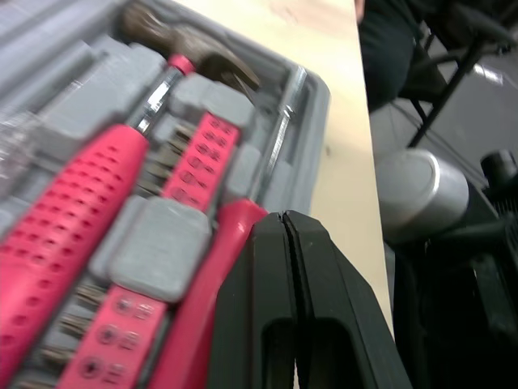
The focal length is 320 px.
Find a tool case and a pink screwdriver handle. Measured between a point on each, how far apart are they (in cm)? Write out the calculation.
Tool case: at (63, 48), depth ≈ 11.8 cm
Pink screwdriver handle: at (45, 251), depth ≈ 8.1 cm
Offset in the image plane ≈ 7.1 cm
Depth offset = 11.8 − 8.1 = 3.7 cm
Distance = √(offset in the image plane² + depth offset²) = √(7.1² + 3.7²) = 8.0 cm
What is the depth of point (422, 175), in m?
0.265
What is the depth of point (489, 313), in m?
0.177
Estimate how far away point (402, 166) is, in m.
0.280
